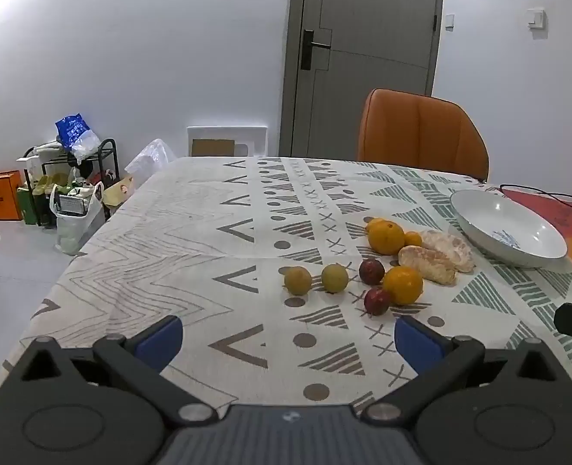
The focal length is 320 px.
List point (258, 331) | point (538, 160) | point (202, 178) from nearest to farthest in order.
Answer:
point (258, 331)
point (202, 178)
point (538, 160)

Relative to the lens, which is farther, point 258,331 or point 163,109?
point 163,109

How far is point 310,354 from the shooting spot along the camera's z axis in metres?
0.234

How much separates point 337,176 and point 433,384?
1.698ft

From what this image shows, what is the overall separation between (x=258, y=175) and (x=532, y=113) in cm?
114.1

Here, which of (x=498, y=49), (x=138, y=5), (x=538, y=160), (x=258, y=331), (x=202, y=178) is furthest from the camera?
(x=138, y=5)

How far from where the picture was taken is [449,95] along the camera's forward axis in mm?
1514

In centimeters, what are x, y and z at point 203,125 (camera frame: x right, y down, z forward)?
(-47.1, -61.3, 173.5)

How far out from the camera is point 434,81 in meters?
1.645

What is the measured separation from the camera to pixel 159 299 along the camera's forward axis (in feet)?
0.886

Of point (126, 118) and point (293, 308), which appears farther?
point (126, 118)

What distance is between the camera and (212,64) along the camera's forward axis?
157.1 centimetres

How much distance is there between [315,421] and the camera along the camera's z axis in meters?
0.055

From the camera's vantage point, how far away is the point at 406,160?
2.980 ft

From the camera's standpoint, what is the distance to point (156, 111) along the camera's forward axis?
5.458ft

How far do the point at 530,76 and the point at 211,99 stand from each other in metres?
1.593

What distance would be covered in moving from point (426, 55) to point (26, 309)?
2.557 metres

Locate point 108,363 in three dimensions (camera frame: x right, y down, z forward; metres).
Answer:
(-0.047, 0.034, 0.071)

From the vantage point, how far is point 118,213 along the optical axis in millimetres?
404

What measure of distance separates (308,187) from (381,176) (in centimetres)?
16.4

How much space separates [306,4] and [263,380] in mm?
1819

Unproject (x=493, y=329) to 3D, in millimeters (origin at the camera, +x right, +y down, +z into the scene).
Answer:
(203, 94, 256)

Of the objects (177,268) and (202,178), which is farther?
(202,178)
